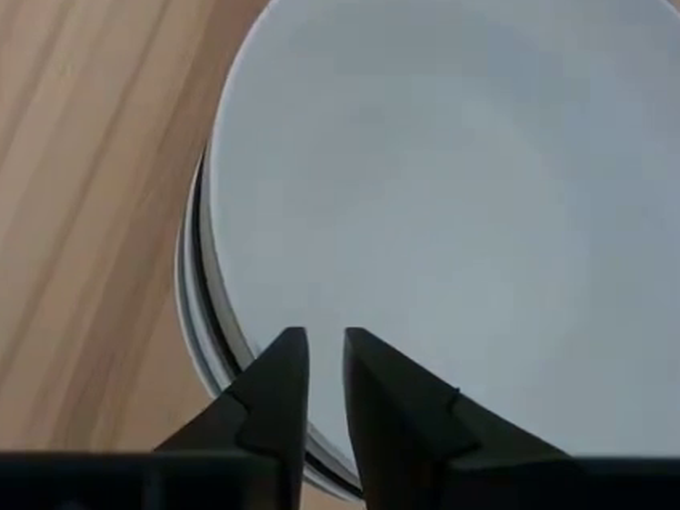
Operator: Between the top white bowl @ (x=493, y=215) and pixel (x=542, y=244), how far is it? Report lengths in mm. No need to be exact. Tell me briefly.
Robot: About 19 millimetres, straight-line.
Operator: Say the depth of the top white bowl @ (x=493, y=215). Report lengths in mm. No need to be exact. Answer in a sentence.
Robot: The camera is 173 millimetres from the top white bowl @ (x=493, y=215).
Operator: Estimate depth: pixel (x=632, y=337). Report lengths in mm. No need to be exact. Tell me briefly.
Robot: Roughly 163 millimetres from the viewpoint.
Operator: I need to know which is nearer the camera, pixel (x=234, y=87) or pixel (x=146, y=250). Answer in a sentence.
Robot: Pixel (x=234, y=87) is closer to the camera.
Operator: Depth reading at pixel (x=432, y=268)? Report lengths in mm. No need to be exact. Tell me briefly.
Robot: Roughly 165 millimetres from the viewpoint.
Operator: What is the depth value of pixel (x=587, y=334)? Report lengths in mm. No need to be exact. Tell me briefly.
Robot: Approximately 166 millimetres.
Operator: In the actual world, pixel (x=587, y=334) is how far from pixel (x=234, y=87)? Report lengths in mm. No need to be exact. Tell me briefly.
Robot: 127 millimetres or so.
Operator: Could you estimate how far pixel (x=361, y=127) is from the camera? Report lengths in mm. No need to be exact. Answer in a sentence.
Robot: I'd say 158 millimetres.
